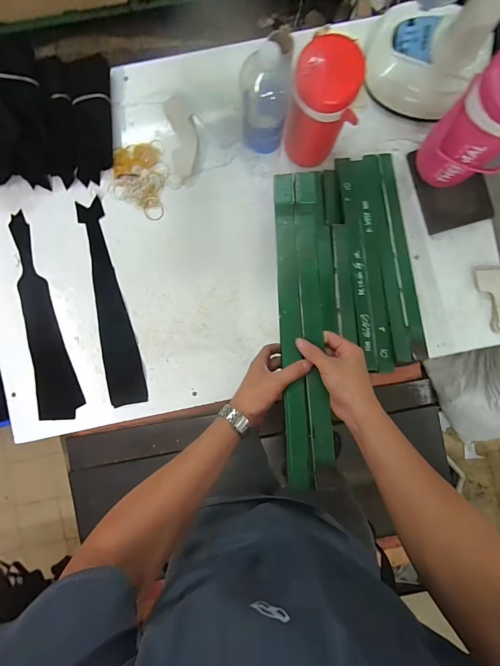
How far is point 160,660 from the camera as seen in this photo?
0.186 meters

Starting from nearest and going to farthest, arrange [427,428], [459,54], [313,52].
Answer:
[313,52]
[459,54]
[427,428]

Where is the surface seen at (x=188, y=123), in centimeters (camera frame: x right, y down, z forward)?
(-15.1, -51.7, 78.5)

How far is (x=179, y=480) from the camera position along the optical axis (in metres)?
0.390

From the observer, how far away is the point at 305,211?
51.6 centimetres

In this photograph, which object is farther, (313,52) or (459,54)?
(459,54)

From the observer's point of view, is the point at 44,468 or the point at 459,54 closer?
the point at 459,54

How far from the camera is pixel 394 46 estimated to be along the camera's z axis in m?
0.722

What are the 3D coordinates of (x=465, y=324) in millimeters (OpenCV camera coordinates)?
(505, -20, 747)

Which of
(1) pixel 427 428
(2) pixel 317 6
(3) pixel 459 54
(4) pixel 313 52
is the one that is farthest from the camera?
(2) pixel 317 6

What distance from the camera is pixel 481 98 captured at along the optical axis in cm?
54.7

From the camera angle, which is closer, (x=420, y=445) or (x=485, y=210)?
(x=485, y=210)

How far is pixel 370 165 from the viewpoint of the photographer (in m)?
0.731

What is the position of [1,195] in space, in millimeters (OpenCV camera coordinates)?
(-591, -329, 759)

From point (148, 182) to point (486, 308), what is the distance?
0.857 meters

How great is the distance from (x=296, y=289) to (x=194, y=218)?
0.397 meters

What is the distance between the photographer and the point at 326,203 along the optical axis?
2.402 ft

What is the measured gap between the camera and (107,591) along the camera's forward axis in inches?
10.47

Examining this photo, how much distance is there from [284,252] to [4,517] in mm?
1842

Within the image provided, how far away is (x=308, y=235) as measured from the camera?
1.678ft

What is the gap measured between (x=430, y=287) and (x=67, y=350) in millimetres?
877

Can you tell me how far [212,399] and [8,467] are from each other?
4.361 feet

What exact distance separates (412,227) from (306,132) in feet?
1.122
